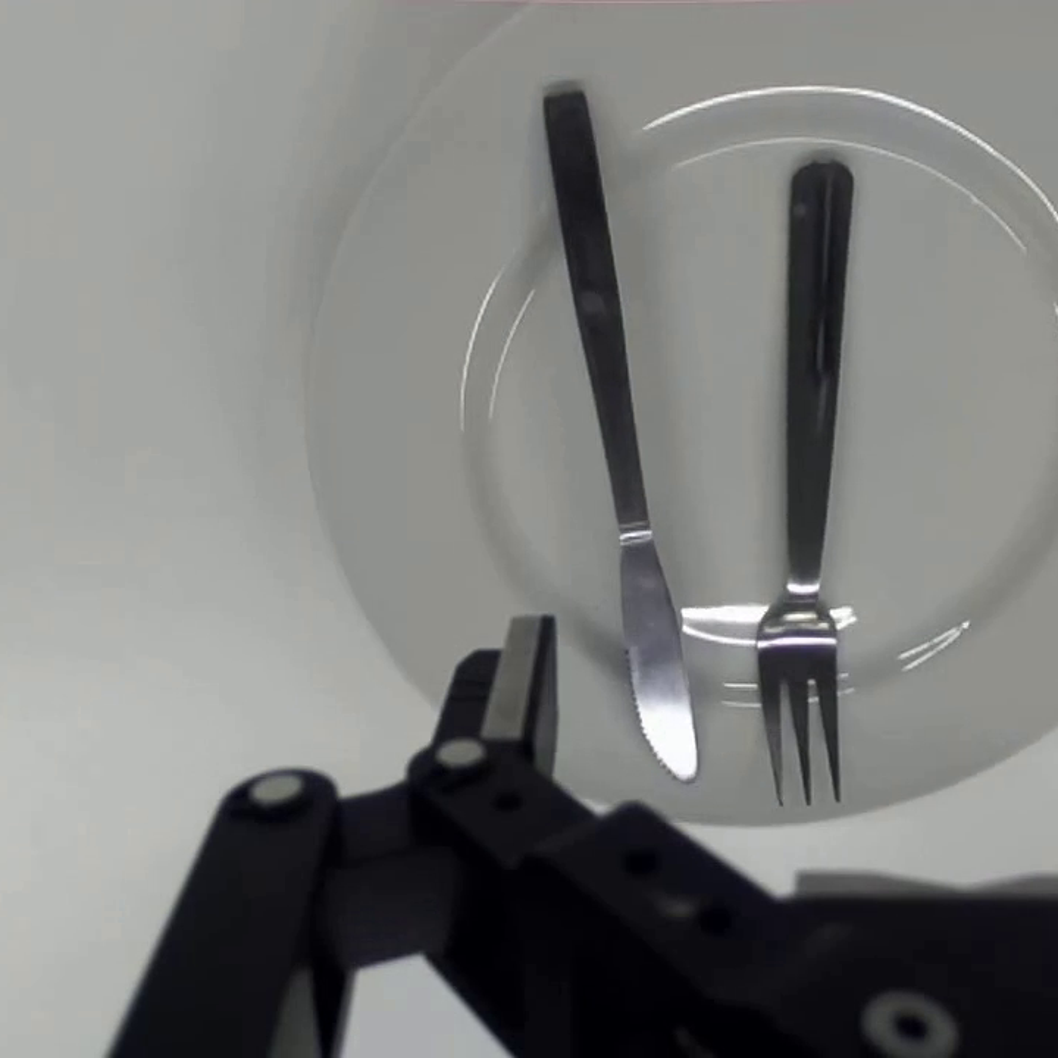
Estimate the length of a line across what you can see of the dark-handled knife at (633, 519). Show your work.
Physical size ~ 20.6 cm
Opposite edges: (564, 84), (674, 777)
Size in pixels = sqrt((674 - 564)**2 + (777 - 84)**2) = 702 px
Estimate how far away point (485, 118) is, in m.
0.244
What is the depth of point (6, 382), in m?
0.281
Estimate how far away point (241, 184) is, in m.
0.261
